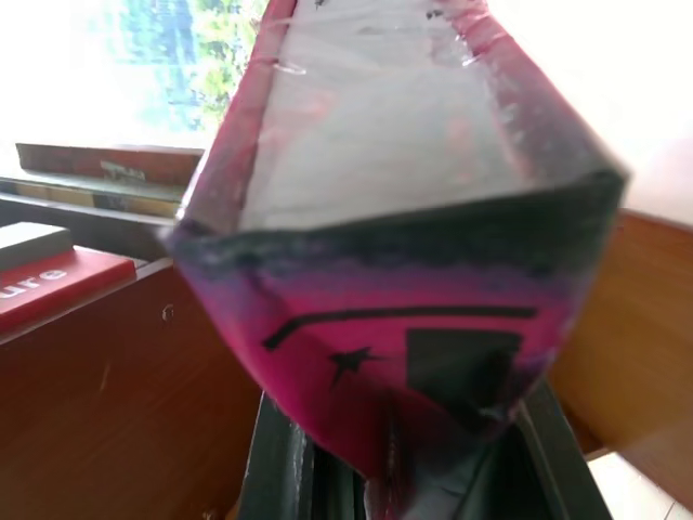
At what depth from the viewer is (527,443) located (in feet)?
0.204

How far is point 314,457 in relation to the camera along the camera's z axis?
61 mm

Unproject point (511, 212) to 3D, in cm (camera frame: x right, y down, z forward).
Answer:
(2.1, -0.6, 5.3)

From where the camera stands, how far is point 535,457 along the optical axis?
61 millimetres

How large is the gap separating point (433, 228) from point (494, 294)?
0.013 metres

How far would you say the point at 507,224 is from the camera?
2.10 inches

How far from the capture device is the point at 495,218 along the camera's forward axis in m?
0.053

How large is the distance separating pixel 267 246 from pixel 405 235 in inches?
0.63

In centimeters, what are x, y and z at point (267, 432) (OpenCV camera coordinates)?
(-1.2, 2.5, 6.3)

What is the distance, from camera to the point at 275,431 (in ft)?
0.206

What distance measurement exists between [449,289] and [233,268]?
0.086 feet

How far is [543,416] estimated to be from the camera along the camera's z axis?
6.5 cm

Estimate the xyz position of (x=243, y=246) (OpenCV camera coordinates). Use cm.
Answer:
(-1.1, -0.2, 4.7)

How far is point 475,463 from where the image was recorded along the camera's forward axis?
0.213 feet

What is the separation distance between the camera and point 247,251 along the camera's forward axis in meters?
0.047
